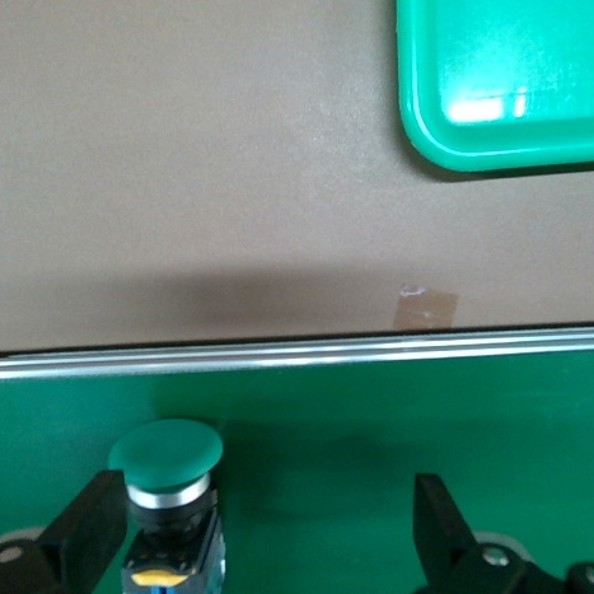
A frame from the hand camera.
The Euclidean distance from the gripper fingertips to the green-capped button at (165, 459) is 45 mm.
